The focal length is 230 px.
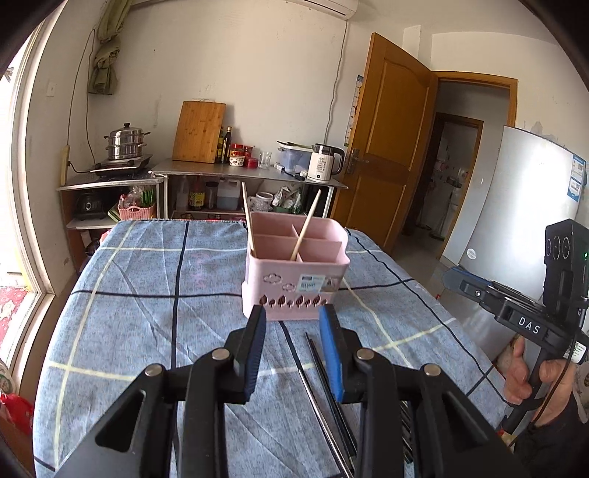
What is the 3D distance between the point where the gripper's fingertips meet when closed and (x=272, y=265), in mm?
164

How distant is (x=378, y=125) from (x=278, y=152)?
0.761 meters

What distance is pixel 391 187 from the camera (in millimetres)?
1657

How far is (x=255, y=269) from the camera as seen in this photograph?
294 millimetres

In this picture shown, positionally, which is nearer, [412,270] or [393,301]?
[393,301]

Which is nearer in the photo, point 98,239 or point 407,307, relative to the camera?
point 407,307

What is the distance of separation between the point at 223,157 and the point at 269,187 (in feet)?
1.407

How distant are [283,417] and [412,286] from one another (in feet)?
1.413

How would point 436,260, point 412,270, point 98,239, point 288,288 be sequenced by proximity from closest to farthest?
1. point 288,288
2. point 98,239
3. point 412,270
4. point 436,260

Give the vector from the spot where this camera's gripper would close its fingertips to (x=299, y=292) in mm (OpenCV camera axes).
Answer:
(12, 24, 198)

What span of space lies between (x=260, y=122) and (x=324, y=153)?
1.838 ft

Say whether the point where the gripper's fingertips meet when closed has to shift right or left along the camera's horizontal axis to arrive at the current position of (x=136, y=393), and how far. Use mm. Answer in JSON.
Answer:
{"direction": "left", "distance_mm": 52}

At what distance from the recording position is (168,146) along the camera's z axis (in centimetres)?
127.9

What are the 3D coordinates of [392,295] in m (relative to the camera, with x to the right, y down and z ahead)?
(0.223, 0.093, 0.457)

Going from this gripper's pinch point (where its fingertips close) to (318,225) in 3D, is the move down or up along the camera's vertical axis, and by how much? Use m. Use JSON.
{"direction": "up", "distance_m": 0.081}

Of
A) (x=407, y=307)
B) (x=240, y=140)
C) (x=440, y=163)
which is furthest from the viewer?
(x=440, y=163)

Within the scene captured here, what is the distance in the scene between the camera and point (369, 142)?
1.389 m

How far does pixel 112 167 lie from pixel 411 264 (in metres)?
2.777

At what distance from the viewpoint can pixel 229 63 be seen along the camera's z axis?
1113 mm

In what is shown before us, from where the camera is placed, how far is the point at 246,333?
92mm

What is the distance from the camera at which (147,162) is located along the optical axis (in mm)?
1134

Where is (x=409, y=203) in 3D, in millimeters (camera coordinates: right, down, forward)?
(1088, -452, 1859)

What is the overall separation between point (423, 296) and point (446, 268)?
102.31 inches

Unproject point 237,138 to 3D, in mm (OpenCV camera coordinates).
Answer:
(-383, -809, 1432)

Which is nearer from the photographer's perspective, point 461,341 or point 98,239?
point 461,341

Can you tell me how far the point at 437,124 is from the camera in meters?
2.351

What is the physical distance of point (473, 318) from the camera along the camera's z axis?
783mm
